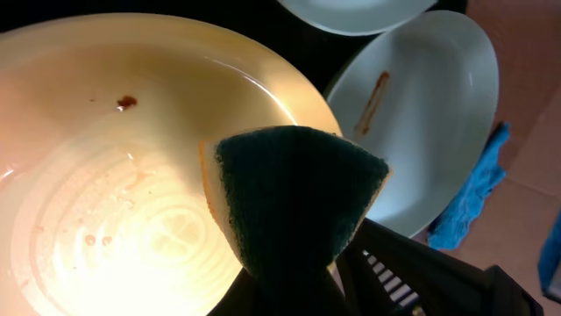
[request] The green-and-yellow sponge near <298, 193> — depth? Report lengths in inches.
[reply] 2.7 in
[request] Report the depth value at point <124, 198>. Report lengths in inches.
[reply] 4.6 in
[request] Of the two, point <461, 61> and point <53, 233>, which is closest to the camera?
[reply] Point <53, 233>
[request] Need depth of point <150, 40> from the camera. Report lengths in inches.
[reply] 3.7 in
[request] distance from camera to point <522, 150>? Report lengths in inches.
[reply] 25.9 in
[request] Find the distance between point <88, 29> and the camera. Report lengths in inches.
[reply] 3.3 in
